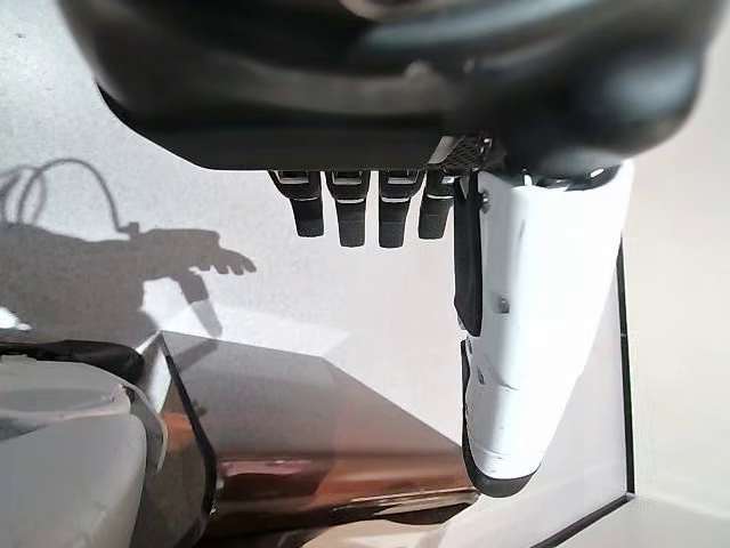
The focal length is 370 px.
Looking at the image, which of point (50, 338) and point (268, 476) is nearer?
point (268, 476)

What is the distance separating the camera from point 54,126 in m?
0.392

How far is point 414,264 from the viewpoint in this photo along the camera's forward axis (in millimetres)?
655

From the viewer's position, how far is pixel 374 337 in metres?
0.591

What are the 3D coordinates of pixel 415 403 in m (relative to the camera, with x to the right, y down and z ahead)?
(0.069, 0.231, 0.628)

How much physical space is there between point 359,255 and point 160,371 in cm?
30.9

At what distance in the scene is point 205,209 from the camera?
46.8 cm

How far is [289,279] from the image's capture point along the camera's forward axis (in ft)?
1.697

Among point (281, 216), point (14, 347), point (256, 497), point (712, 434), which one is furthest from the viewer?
point (712, 434)

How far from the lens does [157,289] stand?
436 millimetres

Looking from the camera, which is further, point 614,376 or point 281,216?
point 614,376

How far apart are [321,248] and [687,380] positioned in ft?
3.850

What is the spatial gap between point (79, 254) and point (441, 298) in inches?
21.00

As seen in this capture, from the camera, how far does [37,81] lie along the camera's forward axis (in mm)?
386

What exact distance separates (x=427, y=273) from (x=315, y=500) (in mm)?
487

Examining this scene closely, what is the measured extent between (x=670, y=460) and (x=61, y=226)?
1502 millimetres

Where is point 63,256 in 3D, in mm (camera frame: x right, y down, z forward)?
(-330, -12, 390)

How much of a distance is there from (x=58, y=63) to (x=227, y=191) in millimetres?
211

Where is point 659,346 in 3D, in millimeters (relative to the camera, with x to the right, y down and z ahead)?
(876, 242, 1134)

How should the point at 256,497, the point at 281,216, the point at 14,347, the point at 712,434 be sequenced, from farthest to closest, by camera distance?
1. the point at 712,434
2. the point at 281,216
3. the point at 14,347
4. the point at 256,497

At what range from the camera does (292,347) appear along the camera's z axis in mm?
516

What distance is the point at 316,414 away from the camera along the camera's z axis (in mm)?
306

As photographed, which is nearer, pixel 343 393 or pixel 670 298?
pixel 343 393
